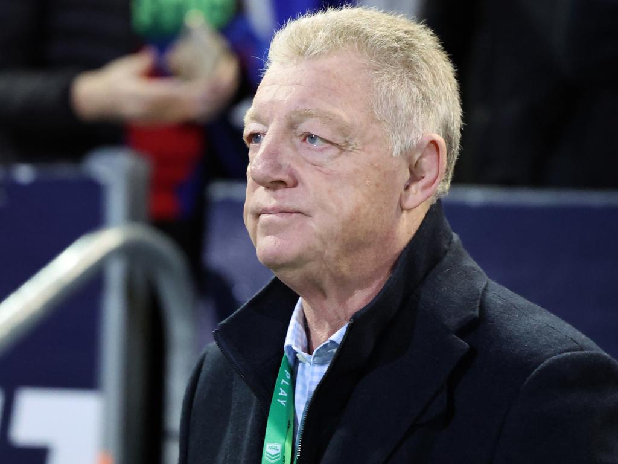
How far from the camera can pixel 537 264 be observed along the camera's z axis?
6289 mm

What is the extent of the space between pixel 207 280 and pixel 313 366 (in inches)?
141

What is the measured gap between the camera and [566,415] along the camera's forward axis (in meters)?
2.92

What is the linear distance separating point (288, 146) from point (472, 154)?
3892 millimetres

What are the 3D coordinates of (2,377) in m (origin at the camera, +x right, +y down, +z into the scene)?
(-1.05, 0.50, 6.79)

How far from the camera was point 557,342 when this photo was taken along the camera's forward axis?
3066 millimetres

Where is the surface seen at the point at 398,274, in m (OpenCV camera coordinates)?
(0.15, 0.07, 3.25)

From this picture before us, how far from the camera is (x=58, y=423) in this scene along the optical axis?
6.74 metres

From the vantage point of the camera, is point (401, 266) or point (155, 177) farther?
point (155, 177)

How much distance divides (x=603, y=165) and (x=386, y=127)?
3.43 meters

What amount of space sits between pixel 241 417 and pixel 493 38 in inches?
147

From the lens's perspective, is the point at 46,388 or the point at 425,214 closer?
the point at 425,214

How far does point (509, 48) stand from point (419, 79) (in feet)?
12.1

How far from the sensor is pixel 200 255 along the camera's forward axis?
742 centimetres

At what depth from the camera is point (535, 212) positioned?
6289 mm

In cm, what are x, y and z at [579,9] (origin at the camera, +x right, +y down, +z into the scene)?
(87, -71, 637)

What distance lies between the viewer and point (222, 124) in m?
7.22

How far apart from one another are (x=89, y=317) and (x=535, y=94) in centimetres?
172

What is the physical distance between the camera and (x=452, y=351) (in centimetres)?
317

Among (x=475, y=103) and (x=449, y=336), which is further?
(x=475, y=103)

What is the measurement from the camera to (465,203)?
639 cm
